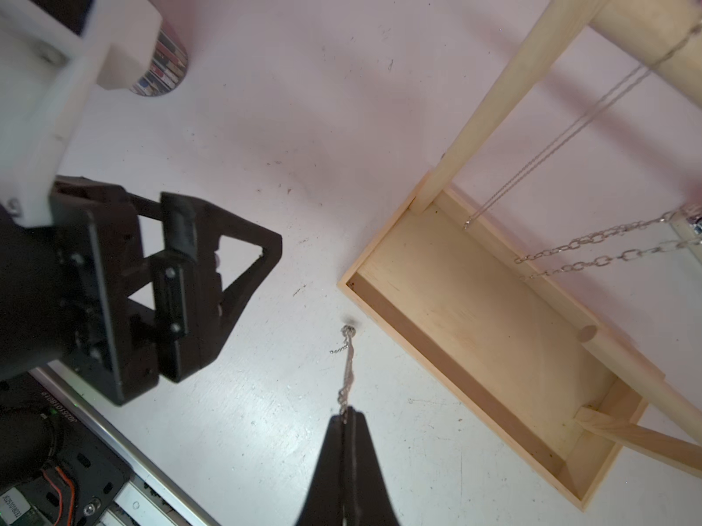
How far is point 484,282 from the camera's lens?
0.331 meters

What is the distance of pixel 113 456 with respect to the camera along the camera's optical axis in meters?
0.289

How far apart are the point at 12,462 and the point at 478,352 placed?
1.444 feet

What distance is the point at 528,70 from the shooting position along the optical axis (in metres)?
0.137

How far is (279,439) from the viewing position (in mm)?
304

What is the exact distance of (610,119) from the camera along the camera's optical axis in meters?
0.367

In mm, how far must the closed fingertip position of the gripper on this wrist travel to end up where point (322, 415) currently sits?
237

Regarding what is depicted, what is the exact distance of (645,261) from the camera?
0.344m

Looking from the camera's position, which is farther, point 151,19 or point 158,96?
point 158,96

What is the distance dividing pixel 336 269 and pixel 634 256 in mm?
346

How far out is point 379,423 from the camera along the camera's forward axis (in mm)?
310

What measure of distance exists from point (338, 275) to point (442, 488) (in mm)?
232

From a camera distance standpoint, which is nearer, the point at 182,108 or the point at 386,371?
the point at 386,371

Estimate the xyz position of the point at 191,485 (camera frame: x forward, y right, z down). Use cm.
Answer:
(29.5, -16.0, 20.8)

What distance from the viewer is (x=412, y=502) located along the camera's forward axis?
301mm

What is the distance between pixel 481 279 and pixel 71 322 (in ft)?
1.099

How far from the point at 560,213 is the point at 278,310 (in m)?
0.342

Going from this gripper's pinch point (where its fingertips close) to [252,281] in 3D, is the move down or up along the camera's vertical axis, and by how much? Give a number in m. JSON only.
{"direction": "up", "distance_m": 0.041}

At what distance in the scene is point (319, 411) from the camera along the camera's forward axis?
1.012 feet

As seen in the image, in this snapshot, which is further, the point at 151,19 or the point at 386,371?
the point at 386,371

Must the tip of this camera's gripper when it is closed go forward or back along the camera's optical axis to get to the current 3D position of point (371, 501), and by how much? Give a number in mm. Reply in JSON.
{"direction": "back", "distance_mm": 33}

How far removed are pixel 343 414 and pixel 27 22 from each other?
0.476 feet

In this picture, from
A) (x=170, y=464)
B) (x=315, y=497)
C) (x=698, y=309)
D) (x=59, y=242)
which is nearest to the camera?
(x=315, y=497)

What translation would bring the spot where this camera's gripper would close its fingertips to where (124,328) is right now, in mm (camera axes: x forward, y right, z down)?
(0, -74, -30)

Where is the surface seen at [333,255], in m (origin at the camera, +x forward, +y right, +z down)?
(0.331, -0.020, -0.008)

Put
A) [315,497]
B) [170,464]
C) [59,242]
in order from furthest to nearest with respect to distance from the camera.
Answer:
[170,464], [59,242], [315,497]

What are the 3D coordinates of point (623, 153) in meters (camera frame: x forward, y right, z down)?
(0.361, 0.333, -0.125)
